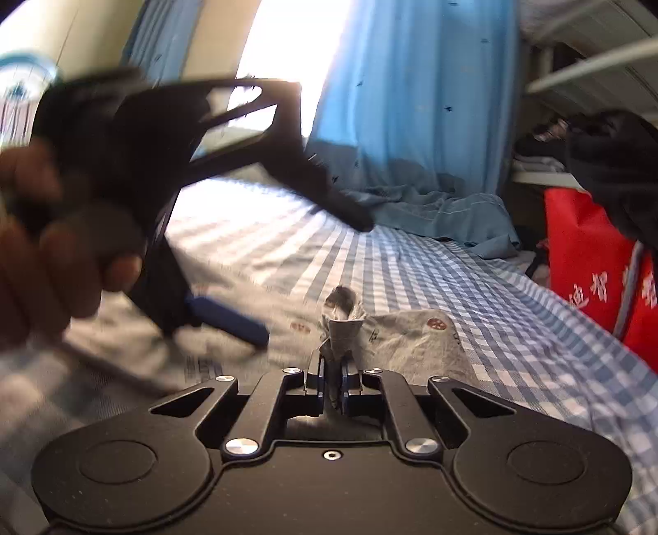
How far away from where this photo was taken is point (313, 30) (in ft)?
3.99

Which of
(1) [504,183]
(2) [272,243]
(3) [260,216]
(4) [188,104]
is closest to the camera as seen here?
(4) [188,104]

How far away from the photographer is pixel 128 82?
0.371 feet

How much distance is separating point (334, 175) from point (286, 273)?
1181 millimetres

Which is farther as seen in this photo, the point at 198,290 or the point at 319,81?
the point at 319,81

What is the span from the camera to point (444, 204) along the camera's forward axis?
1212 millimetres

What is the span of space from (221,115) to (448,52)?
5.275ft

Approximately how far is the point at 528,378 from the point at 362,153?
1.33 metres

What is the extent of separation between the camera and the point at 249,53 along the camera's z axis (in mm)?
1259

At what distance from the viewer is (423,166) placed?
4.469 ft

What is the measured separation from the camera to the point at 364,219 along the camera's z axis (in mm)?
131

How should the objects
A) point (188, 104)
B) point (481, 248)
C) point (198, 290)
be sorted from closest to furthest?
point (188, 104) < point (198, 290) < point (481, 248)

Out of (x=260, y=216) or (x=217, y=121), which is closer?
(x=217, y=121)

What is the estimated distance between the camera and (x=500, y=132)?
111.6 cm

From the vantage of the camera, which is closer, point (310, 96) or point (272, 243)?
point (272, 243)

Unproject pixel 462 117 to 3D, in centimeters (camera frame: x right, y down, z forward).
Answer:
(63.1, -80.9, 125.4)

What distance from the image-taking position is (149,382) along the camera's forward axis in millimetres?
145

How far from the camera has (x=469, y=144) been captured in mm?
1271

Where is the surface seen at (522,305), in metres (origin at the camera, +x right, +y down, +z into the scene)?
(0.356, 0.041, 0.499)

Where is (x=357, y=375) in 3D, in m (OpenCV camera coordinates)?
(0.008, 0.031, 0.101)

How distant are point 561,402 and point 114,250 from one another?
0.35m

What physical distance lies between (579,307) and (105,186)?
0.63 metres

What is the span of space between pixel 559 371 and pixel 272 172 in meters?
0.35
